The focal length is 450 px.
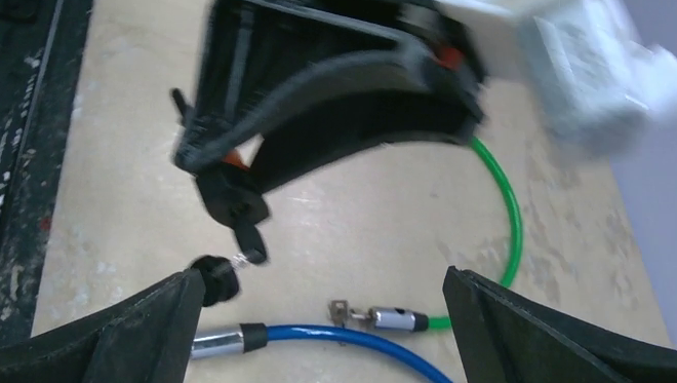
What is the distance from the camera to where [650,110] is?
11.7 centimetres

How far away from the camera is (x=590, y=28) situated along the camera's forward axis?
0.12 metres

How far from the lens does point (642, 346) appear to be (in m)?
0.08

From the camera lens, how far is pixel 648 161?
2.053 feet

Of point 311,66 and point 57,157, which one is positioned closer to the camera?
point 311,66

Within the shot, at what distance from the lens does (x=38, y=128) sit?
36.7 centimetres

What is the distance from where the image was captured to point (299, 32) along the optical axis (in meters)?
0.17

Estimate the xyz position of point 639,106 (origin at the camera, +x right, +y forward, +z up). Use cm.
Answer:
(7.9, 11.7, 2.2)

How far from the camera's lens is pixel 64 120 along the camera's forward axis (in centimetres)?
37.9

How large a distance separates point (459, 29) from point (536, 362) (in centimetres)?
11.3

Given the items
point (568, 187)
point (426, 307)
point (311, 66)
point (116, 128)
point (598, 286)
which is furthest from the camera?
point (568, 187)

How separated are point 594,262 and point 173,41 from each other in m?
0.57

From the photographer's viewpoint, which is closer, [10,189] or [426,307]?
[10,189]

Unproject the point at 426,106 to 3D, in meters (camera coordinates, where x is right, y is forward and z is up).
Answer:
(0.040, 0.202, 0.039)

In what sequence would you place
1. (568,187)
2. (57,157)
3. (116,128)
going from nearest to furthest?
(57,157) < (116,128) < (568,187)

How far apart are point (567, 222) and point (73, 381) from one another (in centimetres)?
61.6

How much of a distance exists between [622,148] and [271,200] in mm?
330

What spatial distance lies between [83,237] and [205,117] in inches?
8.86

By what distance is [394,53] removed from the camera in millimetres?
139

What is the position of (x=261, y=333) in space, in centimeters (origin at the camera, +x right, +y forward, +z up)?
(-6.2, 35.5, -11.3)

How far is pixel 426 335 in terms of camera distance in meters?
0.44

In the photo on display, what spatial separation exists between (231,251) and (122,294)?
3.66 inches
